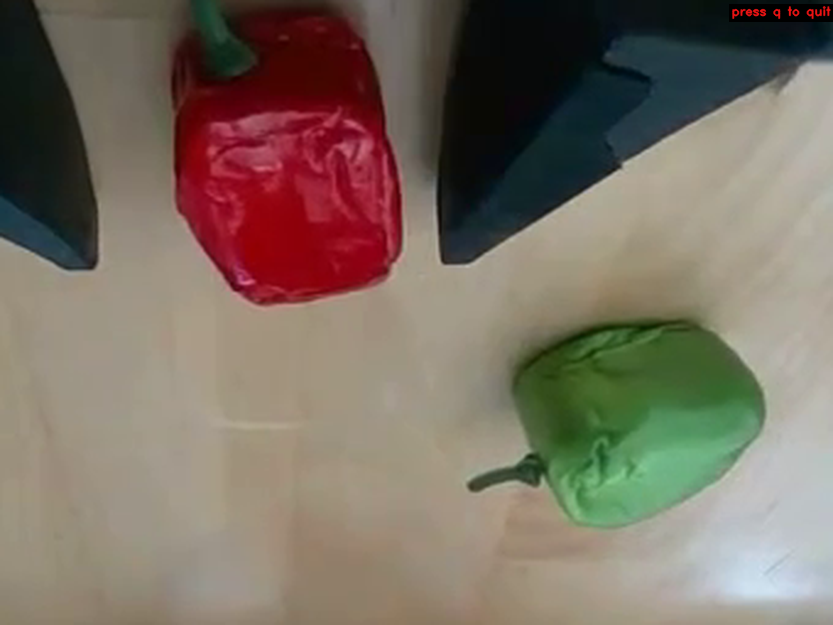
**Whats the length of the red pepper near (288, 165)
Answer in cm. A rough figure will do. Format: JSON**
{"result_cm": 3}

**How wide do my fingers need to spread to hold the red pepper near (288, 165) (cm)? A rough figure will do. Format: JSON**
{"result_cm": 2}

